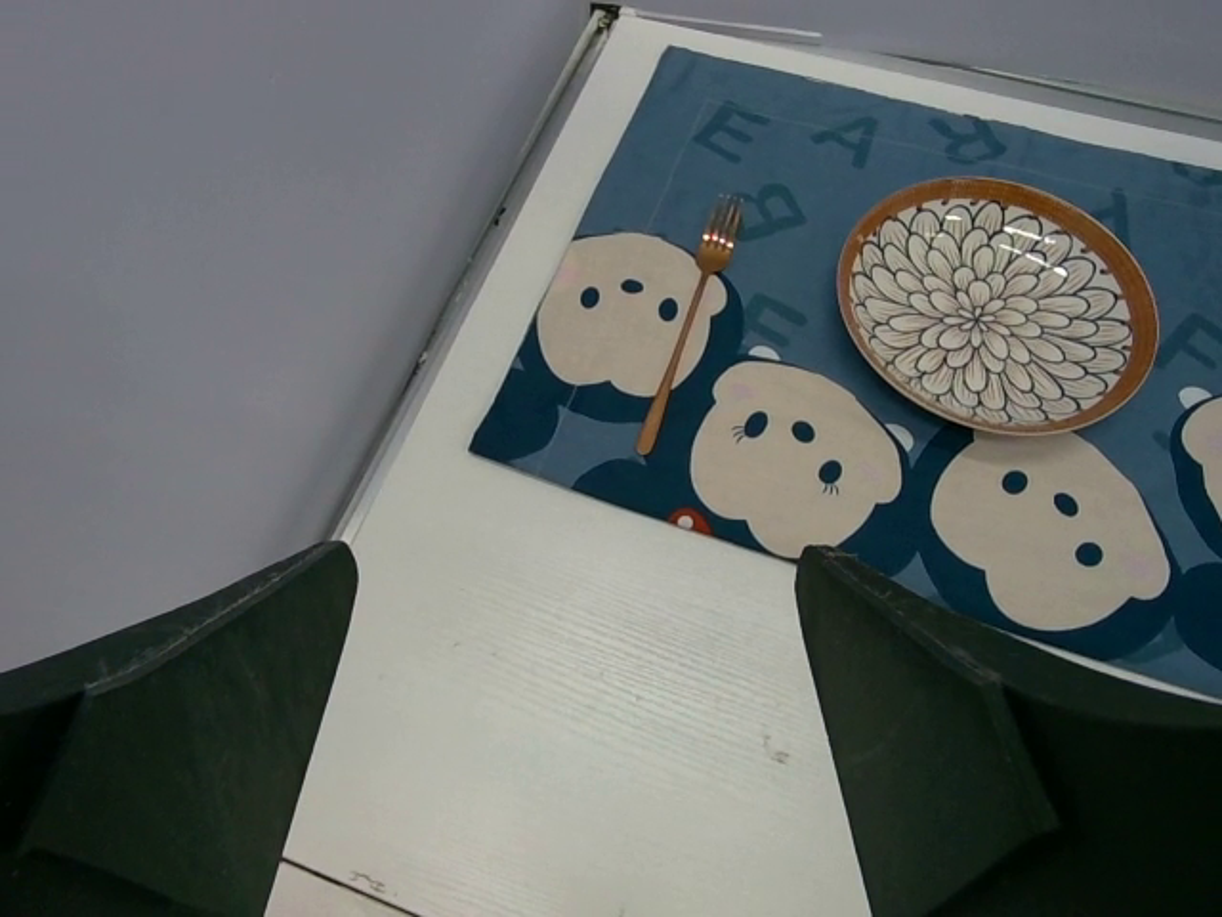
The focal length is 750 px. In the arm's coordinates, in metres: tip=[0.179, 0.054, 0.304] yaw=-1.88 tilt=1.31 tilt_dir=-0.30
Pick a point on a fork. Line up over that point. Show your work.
Fork: at (682, 331)
Going straight down, the gripper lands at: (612, 720)
Error right in the image ≈ 0.049 m
Error up in the image ≈ 0.258 m
Image right, in the arm's axes = (cos(yaw), sin(yaw)) = (cos(-1.88), sin(-1.88)) = (-0.304, -0.953)
Image up, in the arm's axes = (-sin(yaw), cos(yaw)) = (0.953, -0.304)
Move = error right · image right + error up · image up = 0.049 · (-0.304, -0.953) + 0.258 · (0.953, -0.304) = (0.231, -0.125) m
Goal = tip + move = (0.179, 0.054) + (0.231, -0.125) = (0.410, -0.071) m
Length of the move = √(0.231² + (-0.125)²) = 0.263 m
Already lined up (within 0.02 m)? 0.263 ≥ 0.02, so no
